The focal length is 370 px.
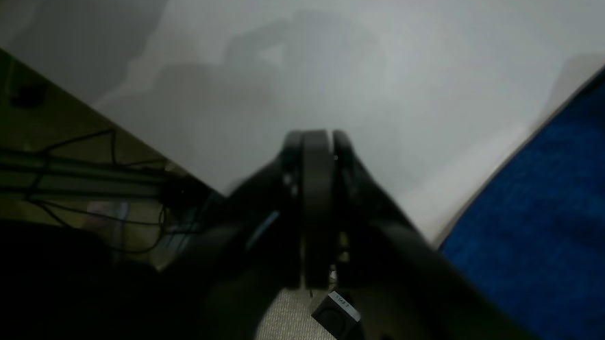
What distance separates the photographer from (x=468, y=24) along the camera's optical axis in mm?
191

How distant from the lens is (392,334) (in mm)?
74

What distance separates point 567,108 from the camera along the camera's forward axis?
174mm

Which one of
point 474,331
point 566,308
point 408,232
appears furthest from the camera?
point 566,308

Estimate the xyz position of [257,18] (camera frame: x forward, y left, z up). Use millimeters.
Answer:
(222, 26, 89)

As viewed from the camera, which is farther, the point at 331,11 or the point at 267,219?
the point at 331,11

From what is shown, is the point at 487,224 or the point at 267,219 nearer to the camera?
the point at 267,219

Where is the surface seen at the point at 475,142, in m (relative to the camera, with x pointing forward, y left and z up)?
(0.183, -0.086, 0.014)

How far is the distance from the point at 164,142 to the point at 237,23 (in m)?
0.083

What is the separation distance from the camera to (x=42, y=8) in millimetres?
255

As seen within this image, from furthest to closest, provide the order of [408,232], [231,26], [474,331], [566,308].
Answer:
[231,26] → [566,308] → [408,232] → [474,331]

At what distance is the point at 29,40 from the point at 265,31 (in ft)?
0.537

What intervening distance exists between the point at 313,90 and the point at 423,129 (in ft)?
0.207

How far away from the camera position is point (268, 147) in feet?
0.690

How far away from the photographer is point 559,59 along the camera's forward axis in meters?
0.178

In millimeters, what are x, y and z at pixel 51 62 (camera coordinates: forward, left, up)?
(247, 163, 70)

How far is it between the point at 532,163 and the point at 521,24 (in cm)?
7.1

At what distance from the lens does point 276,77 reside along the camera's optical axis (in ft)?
0.704

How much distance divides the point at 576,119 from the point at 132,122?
241 mm

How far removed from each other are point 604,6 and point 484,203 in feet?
0.367

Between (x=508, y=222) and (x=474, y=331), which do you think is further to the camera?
(x=508, y=222)

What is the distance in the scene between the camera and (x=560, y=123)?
0.174 metres

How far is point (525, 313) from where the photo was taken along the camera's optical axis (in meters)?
0.168
